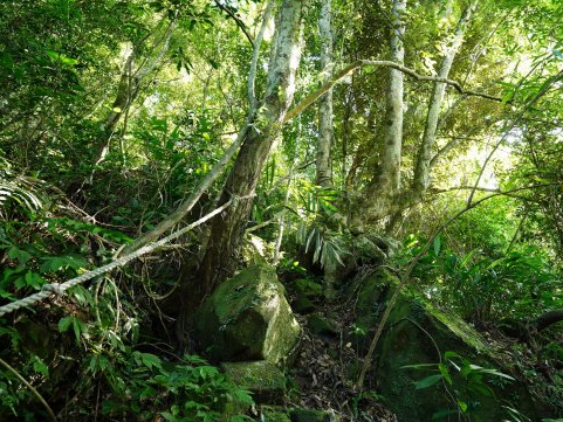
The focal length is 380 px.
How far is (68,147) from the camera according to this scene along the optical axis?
3912 mm

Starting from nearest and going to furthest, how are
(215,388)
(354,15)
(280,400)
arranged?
(215,388), (280,400), (354,15)

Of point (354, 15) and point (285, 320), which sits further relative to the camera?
point (354, 15)

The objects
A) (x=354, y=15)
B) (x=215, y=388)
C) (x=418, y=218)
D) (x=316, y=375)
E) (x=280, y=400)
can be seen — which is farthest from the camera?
(x=418, y=218)

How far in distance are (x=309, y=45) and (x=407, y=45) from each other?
5.78 feet

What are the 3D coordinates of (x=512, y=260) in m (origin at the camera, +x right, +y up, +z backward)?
(2.73, -0.58, -4.34)

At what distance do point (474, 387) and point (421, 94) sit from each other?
7439 millimetres

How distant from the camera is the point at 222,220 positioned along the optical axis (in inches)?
140

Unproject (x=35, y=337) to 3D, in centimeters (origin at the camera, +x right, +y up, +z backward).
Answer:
(-139, -72, -221)

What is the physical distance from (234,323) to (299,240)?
1440mm

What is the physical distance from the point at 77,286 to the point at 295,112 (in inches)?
92.5

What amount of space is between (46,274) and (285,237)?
146 inches

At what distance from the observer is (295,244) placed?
19.0 feet

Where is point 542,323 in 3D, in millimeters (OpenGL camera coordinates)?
(2853, -1228, -3971)

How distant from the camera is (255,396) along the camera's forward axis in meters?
2.85

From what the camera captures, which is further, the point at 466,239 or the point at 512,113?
the point at 466,239

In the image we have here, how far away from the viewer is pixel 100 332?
90.9 inches

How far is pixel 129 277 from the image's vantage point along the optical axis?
10.1ft

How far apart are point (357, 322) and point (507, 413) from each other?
1.71 metres

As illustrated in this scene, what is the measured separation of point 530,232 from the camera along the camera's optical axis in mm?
5929

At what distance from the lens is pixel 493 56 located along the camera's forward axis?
861 cm

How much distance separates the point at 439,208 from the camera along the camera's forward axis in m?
8.98

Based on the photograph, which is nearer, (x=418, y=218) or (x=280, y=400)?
(x=280, y=400)
